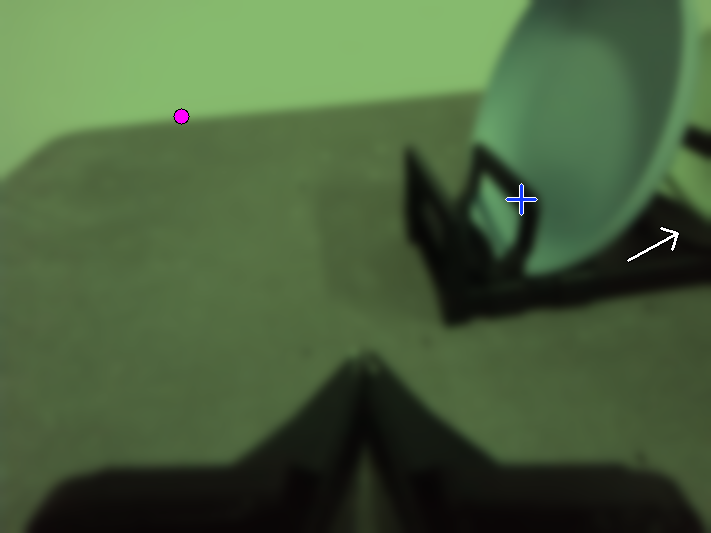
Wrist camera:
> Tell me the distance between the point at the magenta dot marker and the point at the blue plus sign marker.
57.4 cm
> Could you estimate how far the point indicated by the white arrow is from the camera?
36.1 cm
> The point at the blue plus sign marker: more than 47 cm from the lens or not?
no
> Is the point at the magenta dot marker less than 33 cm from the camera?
no
